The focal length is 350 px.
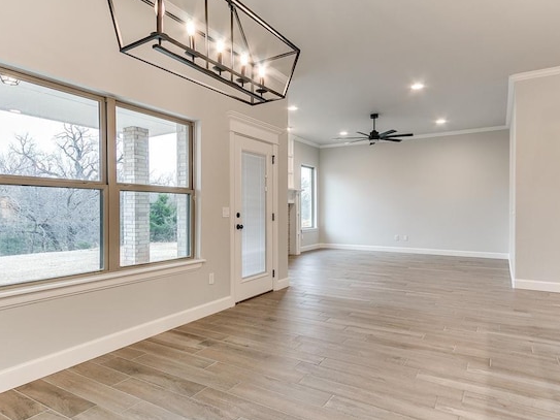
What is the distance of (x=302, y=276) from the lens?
6.02 m

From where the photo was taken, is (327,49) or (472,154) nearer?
(327,49)

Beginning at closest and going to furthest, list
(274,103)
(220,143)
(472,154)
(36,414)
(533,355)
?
1. (36,414)
2. (533,355)
3. (220,143)
4. (274,103)
5. (472,154)

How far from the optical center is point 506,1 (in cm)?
315

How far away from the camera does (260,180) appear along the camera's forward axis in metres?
4.66

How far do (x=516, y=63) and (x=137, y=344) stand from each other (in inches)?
212

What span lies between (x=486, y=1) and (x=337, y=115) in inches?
152

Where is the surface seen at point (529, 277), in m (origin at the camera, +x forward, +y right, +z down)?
(4.80, 3.48, 0.94)

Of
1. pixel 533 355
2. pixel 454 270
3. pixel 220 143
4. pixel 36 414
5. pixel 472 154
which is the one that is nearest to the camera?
pixel 36 414

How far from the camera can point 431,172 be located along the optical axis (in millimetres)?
8622

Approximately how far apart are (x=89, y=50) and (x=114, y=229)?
1375 mm

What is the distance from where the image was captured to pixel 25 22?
2333mm

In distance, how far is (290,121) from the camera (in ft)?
24.6

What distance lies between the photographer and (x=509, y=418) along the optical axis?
1.89 m

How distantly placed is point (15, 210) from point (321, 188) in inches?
326

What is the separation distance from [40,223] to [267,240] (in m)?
2.77

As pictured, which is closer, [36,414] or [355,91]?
[36,414]

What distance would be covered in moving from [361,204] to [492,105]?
4.01m

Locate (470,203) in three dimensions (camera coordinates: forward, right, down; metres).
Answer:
(8.17, 4.49, -0.14)

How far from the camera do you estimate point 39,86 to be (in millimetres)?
2517

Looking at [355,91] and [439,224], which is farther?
[439,224]

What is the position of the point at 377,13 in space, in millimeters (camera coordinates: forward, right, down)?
(3346, 931, -1853)

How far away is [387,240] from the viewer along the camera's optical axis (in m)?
9.18
